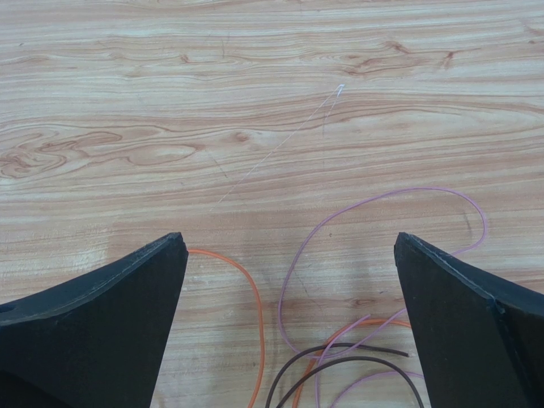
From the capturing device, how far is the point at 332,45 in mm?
274

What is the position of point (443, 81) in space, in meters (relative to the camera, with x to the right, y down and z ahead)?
(0.124, -0.088, 0.256)

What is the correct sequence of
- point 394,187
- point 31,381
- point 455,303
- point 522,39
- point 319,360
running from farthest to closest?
point 522,39
point 394,187
point 319,360
point 455,303
point 31,381

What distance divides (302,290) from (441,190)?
0.350 feet

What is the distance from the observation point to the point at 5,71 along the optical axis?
10.89 inches

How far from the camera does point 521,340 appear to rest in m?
0.066

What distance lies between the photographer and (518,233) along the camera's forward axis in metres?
0.208

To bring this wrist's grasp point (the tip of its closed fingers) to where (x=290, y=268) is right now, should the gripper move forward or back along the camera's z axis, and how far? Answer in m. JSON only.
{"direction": "forward", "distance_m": 0.057}

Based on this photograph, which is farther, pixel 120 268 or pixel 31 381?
pixel 120 268

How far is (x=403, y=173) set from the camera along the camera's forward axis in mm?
228

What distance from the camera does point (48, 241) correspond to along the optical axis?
0.221m

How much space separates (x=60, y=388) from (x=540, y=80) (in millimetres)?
323

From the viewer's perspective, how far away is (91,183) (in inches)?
9.25

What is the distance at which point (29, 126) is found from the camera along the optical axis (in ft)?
0.839

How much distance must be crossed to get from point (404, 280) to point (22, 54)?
0.313 m

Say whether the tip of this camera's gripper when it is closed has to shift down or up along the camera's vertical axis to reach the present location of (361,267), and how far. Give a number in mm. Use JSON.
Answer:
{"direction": "down", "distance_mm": 19}

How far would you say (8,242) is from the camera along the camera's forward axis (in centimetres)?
22.1

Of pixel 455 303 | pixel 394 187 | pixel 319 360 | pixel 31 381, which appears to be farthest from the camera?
pixel 394 187

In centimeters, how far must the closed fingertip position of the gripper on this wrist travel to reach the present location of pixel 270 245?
6.5

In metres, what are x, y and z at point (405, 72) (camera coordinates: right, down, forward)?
(0.098, -0.096, 0.260)

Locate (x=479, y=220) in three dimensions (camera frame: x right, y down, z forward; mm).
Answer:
(125, 10, 212)

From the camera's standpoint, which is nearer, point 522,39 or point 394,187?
point 394,187

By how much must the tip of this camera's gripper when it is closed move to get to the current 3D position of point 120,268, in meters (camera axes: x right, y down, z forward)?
(-0.051, 0.002, -0.041)

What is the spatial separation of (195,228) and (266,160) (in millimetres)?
62

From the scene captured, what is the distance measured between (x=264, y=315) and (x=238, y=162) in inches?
3.80

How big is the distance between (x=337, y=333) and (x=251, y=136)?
5.28 inches

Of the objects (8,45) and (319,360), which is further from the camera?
(8,45)
